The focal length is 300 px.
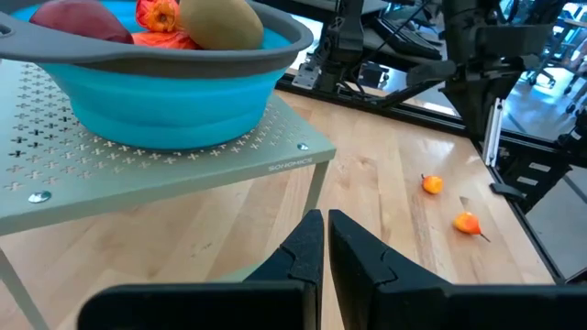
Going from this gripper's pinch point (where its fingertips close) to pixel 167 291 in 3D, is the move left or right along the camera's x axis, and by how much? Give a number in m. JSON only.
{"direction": "left", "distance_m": 0.026}

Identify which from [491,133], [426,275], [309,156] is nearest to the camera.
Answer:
[426,275]

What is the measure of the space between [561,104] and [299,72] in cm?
444.3

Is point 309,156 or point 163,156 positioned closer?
point 163,156

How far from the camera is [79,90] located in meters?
0.152

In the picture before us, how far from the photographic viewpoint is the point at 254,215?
0.380 meters

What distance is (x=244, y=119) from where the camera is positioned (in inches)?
8.22

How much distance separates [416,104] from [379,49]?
330mm

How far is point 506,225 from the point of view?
18.04 inches

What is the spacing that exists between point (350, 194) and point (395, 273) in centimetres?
39.3

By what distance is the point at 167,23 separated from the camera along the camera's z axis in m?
0.234

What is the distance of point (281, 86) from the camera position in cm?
71.8

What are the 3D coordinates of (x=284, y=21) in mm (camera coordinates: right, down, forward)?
(-9, -125, 251)

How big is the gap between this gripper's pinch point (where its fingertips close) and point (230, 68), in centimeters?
9.1

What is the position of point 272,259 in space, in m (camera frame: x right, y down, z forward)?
(-0.005, 0.021, 0.069)

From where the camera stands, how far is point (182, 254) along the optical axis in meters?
0.317

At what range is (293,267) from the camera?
0.213 feet

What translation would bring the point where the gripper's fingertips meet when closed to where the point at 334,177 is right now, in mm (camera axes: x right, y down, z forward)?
(52, -5, 368)

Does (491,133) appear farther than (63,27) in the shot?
Yes

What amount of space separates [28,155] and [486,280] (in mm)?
459

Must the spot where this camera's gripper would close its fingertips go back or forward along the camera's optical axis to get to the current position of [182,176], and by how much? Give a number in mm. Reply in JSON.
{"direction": "forward", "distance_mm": 79}

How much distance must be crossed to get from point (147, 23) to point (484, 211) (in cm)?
52.1

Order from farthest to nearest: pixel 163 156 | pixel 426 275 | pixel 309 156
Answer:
pixel 309 156 → pixel 163 156 → pixel 426 275

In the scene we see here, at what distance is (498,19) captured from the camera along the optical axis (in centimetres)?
40.5

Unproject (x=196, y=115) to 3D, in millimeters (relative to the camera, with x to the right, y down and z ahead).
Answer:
(-58, -31, 173)

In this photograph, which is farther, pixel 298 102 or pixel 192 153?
pixel 298 102

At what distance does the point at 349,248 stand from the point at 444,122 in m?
0.731
